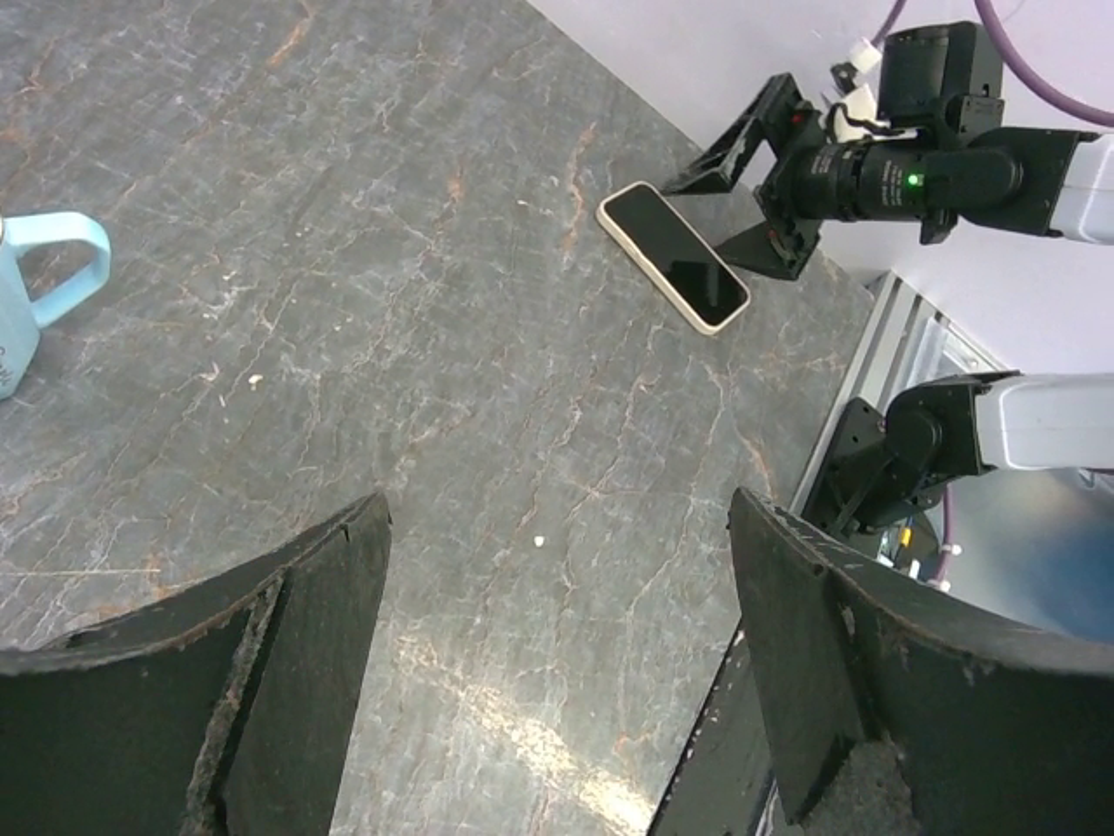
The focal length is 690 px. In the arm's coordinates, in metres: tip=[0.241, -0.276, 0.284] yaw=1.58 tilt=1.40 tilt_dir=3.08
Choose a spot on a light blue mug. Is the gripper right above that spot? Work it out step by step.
Light blue mug: pixel (25, 317)
Spot straight below the gripper: (381, 681)
Offset right in the image ≈ -0.195 m
Offset up in the image ≈ 0.142 m
Image right, in the arm's axes = (cos(yaw), sin(yaw)) = (cos(1.58), sin(1.58)) = (-0.009, 1.000)
Image up, in the arm's axes = (-sin(yaw), cos(yaw)) = (-1.000, -0.009)
Move = offset right · image right + offset up · image up = -0.195 · (-0.009, 1.000) + 0.142 · (-1.000, -0.009) = (-0.140, -0.196) m
Target = tip + move = (0.241, -0.276) + (-0.140, -0.196) = (0.101, -0.472) m
Distance to move = √((-0.140)² + (-0.196)²) = 0.241 m
Lined up (within 0.02 m)? 0.241 ≥ 0.02, so no
